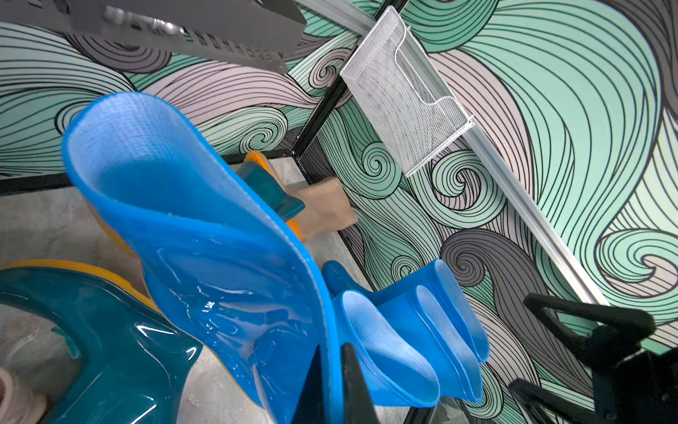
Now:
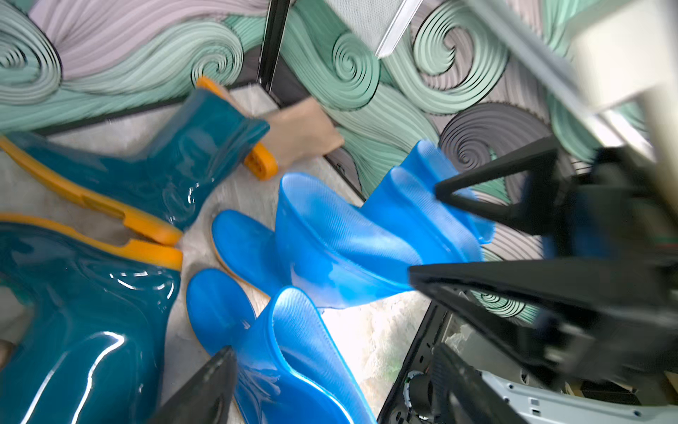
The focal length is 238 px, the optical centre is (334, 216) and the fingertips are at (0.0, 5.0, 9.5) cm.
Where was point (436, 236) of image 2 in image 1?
[444, 350]
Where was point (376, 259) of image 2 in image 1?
[396, 365]
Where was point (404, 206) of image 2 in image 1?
[422, 319]
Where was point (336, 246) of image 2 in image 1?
[367, 348]
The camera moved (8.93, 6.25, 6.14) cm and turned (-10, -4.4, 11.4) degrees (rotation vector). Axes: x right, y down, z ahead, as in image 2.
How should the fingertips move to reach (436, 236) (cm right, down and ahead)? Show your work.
In image 1: (444, 350)
Lens distortion: small, but non-square pixels can throw off triangulation
Depth ~ 29.2 cm
Right of the camera ~ 12.5 cm
Down from the camera ~ 2.3 cm
Offset = (right, down, depth) - fingertips = (12.5, 2.3, 29.2) - (0.0, 5.0, 9.5) = (12.5, -2.7, 19.7) cm
Between the fingers? no
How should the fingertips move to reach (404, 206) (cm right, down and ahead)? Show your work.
In image 1: (422, 319)
Lens distortion: small, but non-square pixels can throw off triangulation
Depth ~ 29.2 cm
Right of the camera = (x - centre x) * depth / focal length = (404 - 334) * 29.2 / 238 = 8.6 cm
Down from the camera = (y - centre y) * depth / focal length = (206 - 216) * 29.2 / 238 = -1.2 cm
Offset = (right, down, depth) - fingertips = (8.6, -1.2, 29.2) - (0.0, 5.0, 9.5) = (8.6, -6.2, 19.7) cm
Between the fingers? no
